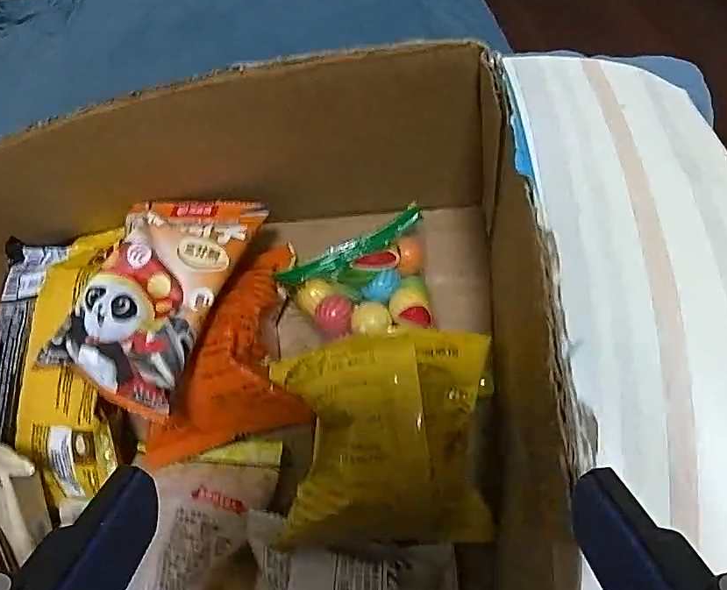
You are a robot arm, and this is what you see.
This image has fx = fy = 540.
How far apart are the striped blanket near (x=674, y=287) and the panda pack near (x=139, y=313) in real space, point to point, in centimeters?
23.8 cm.
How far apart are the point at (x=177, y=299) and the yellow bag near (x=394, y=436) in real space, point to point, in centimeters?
10.7 cm.
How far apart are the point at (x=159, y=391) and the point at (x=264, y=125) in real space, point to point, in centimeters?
11.3 cm.
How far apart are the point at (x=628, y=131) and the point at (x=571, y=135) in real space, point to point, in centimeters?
3.6 cm.
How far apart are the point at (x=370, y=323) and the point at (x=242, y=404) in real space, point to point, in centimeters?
6.2 cm.
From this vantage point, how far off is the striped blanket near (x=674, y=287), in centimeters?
22.6 cm.
